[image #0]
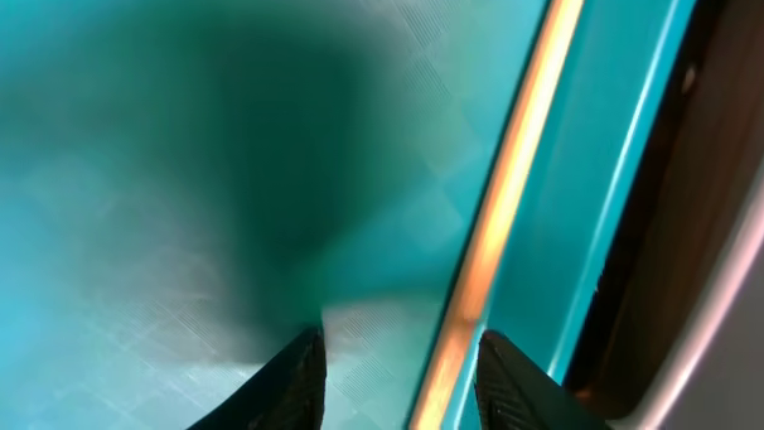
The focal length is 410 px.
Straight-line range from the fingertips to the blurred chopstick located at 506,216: 4.0 centimetres.
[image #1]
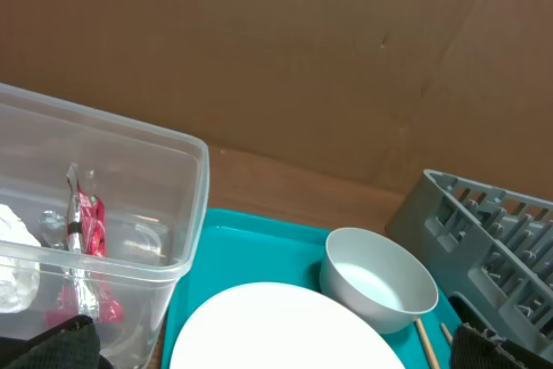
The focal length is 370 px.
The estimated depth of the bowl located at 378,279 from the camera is 41.1 centimetres.
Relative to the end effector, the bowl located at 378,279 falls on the right.
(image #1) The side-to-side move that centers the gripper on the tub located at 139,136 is 11.9 centimetres left.
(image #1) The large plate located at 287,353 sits 21.3 centimetres from the gripper's fingertips.
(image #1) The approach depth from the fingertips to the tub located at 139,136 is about 24.3 centimetres.
